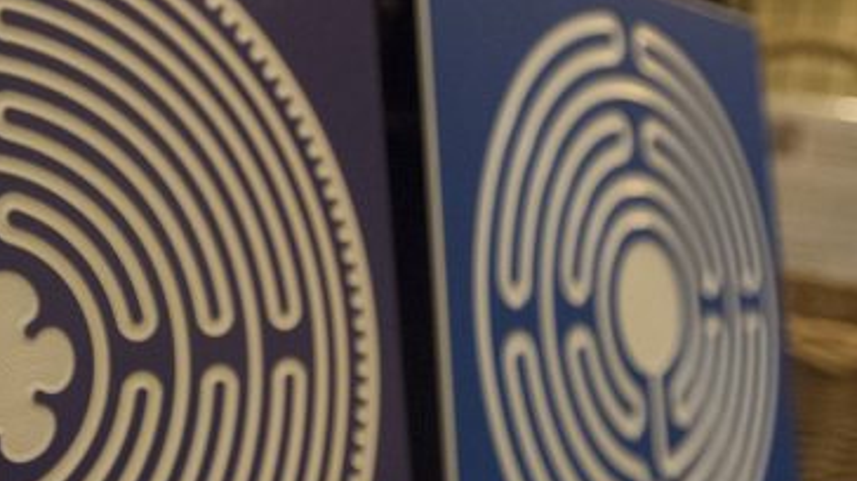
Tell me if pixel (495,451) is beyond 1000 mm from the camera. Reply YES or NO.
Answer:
NO
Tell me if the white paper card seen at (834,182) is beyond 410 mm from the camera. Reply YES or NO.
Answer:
YES
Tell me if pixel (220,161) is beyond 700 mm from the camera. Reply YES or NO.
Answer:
NO
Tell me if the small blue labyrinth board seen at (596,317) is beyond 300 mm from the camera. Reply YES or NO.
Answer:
YES
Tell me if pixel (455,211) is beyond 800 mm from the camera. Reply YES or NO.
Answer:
NO
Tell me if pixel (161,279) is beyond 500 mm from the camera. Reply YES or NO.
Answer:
NO
